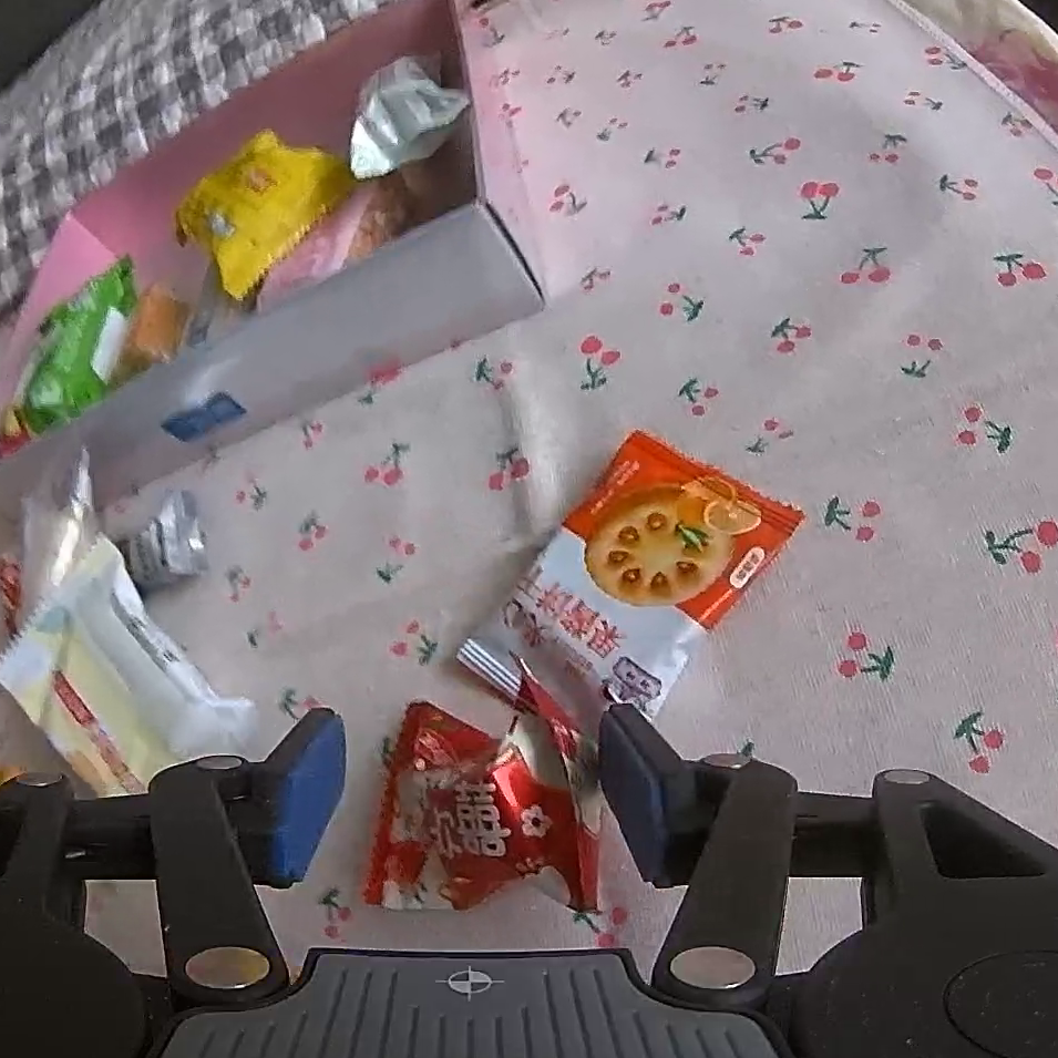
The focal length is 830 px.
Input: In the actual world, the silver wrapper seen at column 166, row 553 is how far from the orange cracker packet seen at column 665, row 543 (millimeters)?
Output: 164
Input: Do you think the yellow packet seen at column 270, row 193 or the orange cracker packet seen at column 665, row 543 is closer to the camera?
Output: orange cracker packet
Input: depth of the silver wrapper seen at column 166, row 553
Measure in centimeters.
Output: 26.0
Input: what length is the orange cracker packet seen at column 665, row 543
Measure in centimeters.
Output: 6.3
